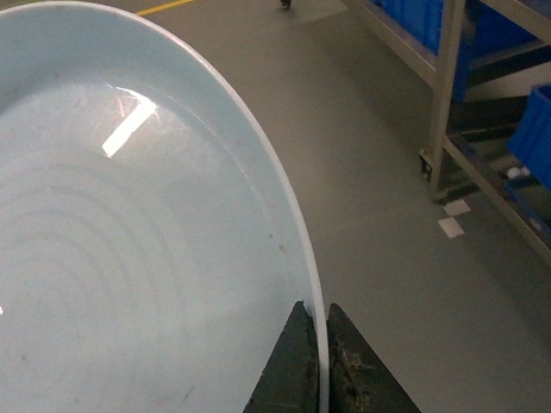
how far apart the spot at pixel [136, 410] and the spot at pixel [16, 105]
I need it in inches. A rough figure will do.
4 inches.
Identify whichever of the spot at pixel [16, 105] and the spot at pixel [417, 42] lies farther from the camera.
The spot at pixel [417, 42].
How distant is the spot at pixel [142, 26] from the spot at pixel [31, 273]? I need it in inches. A rough figure will do.
3 inches.
Please determine how far apart the spot at pixel [218, 98] and the spot at pixel [544, 101] are. I need it in inches. A rough figure will do.
44 inches.
The spot at pixel [136, 410] closer than the spot at pixel [544, 101]?
Yes.
1.7 inches: is the spot at pixel [218, 98] farther than that from the camera?
Yes.
